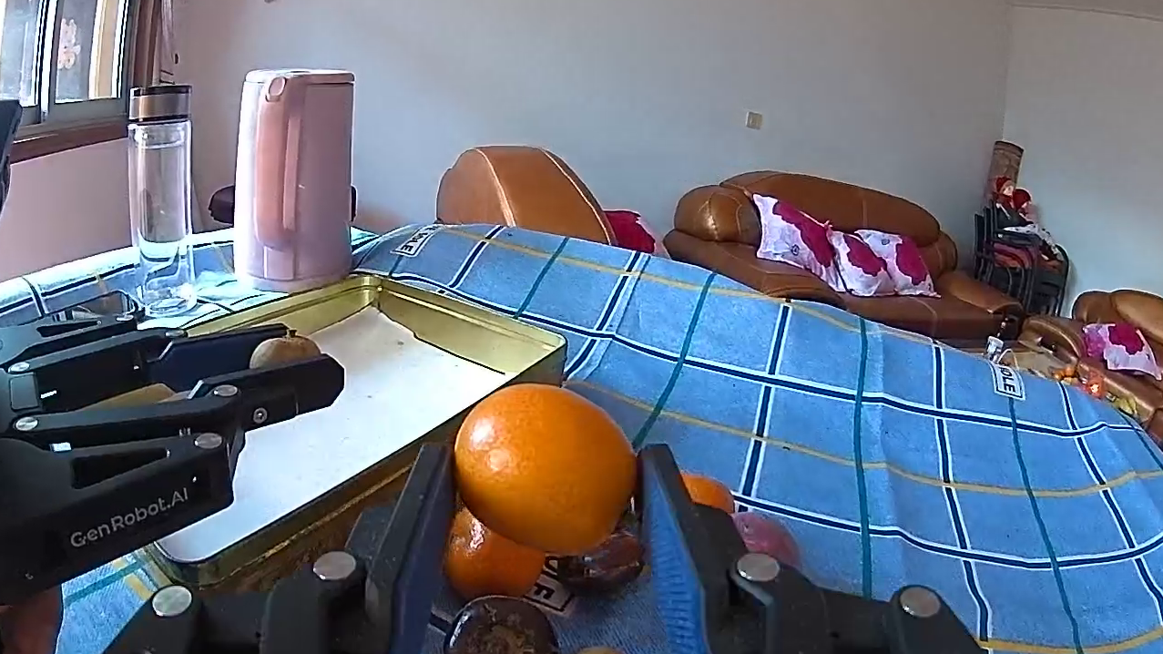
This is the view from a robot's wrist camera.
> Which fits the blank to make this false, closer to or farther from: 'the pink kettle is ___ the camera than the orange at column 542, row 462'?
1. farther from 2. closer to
2
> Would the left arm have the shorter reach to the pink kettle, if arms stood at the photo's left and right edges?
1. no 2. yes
2
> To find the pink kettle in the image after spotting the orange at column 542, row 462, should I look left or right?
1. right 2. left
2
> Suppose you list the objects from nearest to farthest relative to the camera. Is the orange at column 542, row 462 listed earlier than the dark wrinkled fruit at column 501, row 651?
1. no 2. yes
2
